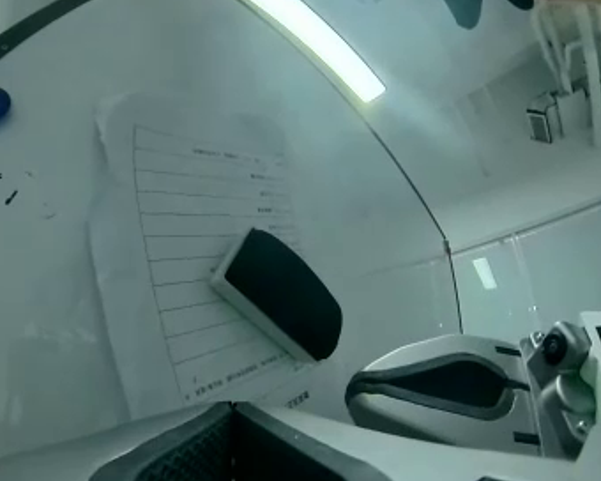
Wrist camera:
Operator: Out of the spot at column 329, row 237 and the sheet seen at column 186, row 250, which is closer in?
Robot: That would be the sheet seen at column 186, row 250.
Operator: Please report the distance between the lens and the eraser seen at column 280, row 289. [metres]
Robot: The camera is 0.183 m from the eraser seen at column 280, row 289.
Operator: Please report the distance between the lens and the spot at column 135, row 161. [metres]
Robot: It's 0.155 m away.
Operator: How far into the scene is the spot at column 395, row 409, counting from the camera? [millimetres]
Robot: That's 119 mm.
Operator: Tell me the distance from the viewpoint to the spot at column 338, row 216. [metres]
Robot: Around 0.348 m.
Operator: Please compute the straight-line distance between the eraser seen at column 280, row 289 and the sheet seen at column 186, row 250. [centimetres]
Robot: About 7.0 cm.
